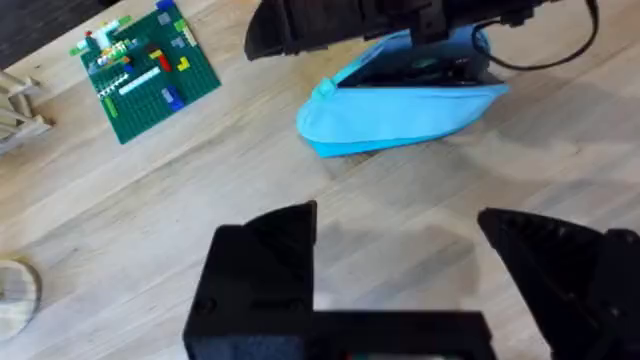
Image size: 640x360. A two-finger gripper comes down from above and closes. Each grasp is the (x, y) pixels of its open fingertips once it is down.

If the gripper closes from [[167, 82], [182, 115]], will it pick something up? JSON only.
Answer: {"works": true}

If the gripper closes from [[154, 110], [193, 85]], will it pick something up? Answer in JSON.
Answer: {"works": true}

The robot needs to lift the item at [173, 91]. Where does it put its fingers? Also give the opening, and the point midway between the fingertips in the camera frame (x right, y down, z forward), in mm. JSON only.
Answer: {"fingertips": [[160, 107], [187, 91]], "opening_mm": 42, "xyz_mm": [-196, -116, 501]}

